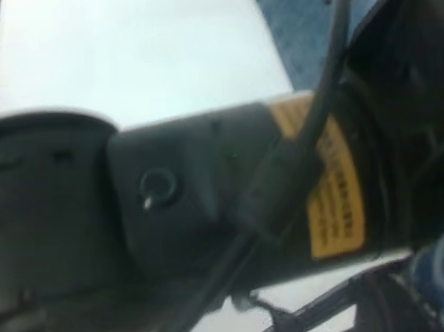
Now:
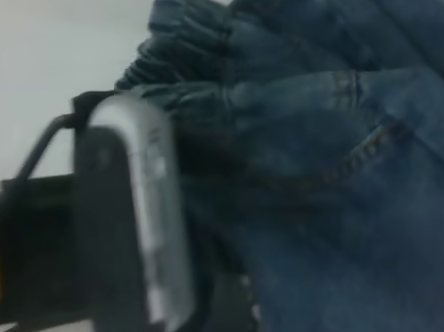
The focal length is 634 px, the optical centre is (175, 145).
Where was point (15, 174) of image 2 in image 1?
hidden
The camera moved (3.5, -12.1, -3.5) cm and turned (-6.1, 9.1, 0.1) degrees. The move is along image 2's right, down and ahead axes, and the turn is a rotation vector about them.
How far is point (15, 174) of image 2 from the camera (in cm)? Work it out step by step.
Same point in image 1: hidden, so can't triangulate
Depth ≈ 58.2 cm
